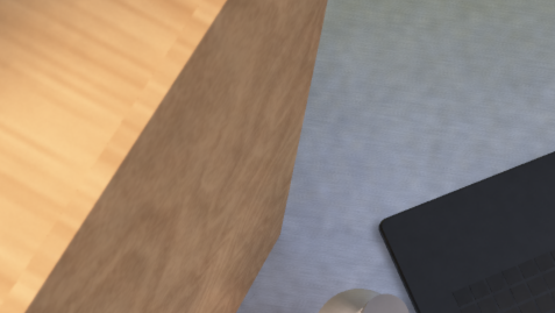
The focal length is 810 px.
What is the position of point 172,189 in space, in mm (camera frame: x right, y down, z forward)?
(-36, 11, 280)

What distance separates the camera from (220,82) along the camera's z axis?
10.56 inches

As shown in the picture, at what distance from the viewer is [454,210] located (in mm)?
842

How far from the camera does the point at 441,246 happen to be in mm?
829

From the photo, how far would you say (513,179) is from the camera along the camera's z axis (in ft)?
2.808

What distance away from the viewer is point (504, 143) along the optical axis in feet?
2.893

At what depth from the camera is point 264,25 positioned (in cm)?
28.8

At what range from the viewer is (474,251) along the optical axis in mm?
828

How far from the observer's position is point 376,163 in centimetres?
86.8

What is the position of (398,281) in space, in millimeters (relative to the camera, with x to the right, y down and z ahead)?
(125, 128, 827)

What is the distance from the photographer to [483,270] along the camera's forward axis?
0.822 m
